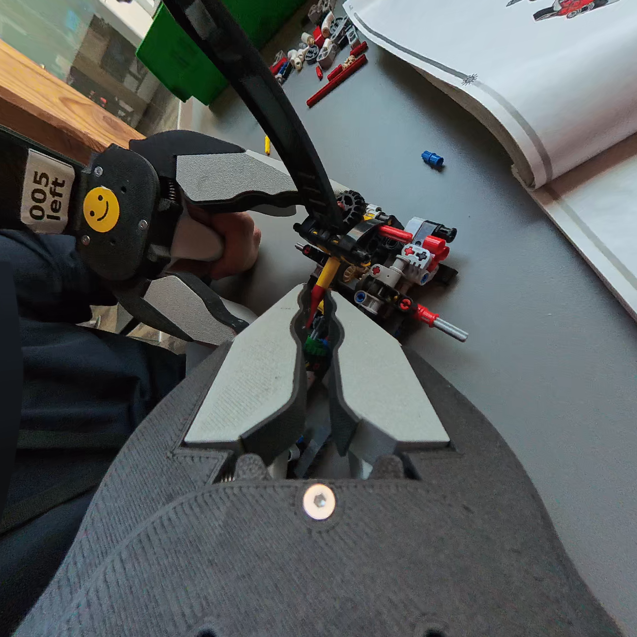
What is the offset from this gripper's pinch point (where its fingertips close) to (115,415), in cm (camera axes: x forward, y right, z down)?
(11.9, -20.7, 11.3)

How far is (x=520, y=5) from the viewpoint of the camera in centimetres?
12.9

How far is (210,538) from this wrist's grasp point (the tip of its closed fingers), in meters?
0.121

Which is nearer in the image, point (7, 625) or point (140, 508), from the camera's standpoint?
point (140, 508)

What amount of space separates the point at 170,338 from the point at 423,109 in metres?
0.388

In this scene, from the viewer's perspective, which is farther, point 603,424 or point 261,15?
point 261,15

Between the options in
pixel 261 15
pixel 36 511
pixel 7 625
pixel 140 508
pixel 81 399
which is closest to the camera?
pixel 140 508

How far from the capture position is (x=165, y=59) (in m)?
0.353

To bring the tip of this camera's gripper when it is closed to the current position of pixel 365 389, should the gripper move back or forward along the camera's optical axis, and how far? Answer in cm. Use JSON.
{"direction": "back", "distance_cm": 7.5}

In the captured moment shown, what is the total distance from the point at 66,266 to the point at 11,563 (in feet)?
0.815

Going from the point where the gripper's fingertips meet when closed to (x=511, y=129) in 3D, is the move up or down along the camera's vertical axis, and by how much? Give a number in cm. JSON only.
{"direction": "up", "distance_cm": 6.4}

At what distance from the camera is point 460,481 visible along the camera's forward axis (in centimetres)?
5.7

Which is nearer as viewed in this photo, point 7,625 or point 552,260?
point 552,260

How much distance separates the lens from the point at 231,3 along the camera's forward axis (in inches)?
12.00

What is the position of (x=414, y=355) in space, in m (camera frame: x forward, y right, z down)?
(0.091, 0.033, 0.013)

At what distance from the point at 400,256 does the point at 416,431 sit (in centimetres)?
8.0

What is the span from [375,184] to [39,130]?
888 millimetres

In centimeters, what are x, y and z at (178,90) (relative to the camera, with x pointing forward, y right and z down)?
(39.1, -20.5, -33.4)

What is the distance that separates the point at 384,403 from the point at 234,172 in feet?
0.443

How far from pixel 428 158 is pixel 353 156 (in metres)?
0.067

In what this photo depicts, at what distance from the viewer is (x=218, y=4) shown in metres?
0.065

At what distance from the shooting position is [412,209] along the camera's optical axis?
0.164 metres

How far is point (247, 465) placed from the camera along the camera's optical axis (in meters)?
0.058

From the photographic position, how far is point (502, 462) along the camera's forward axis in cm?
6.0

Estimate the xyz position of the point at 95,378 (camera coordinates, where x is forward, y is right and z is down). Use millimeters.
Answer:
(272, -227, 61)

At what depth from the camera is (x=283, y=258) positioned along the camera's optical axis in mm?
228

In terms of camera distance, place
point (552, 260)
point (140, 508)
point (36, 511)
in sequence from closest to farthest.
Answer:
point (140, 508) → point (552, 260) → point (36, 511)
